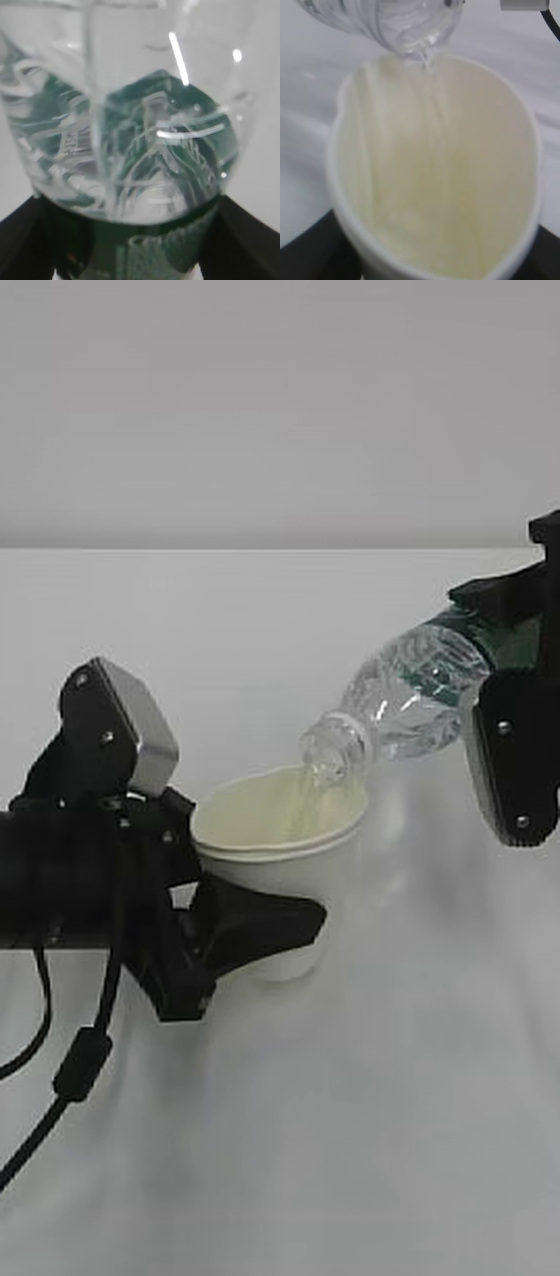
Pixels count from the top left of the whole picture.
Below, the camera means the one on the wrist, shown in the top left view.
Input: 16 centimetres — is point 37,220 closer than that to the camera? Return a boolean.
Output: true
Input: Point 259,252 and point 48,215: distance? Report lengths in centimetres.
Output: 6.1 centimetres or so.
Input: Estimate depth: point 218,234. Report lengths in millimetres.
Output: 88 millimetres or so.
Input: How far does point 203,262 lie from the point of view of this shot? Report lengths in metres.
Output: It's roughly 0.103 metres from the lens.
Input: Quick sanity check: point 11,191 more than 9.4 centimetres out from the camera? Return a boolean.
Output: true
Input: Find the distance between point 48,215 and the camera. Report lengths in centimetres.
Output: Estimated at 9.2 centimetres.
